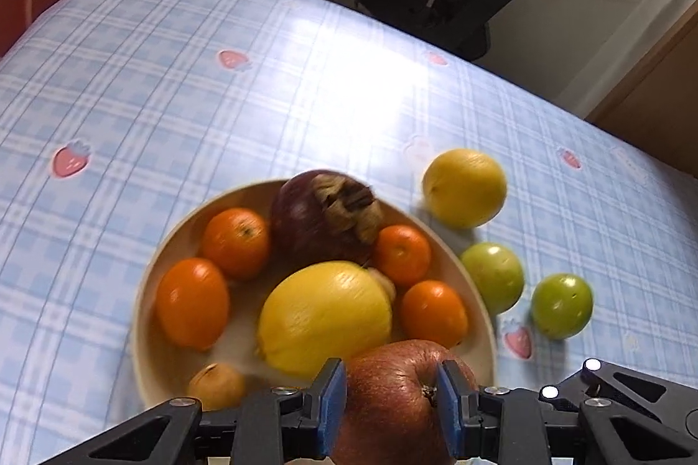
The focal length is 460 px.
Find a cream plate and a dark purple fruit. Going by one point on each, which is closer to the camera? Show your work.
Cream plate: at (148, 313), depth ≈ 19.6 cm
Dark purple fruit: at (326, 216), depth ≈ 22.6 cm
Compare the depths: 19.6 < 22.6
Answer: cream plate
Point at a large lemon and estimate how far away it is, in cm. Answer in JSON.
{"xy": [326, 316], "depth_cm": 20.0}
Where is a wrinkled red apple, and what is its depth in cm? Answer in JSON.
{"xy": [394, 415], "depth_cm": 13.8}
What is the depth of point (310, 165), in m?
0.314
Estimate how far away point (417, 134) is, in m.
0.378
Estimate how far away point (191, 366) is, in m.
0.207
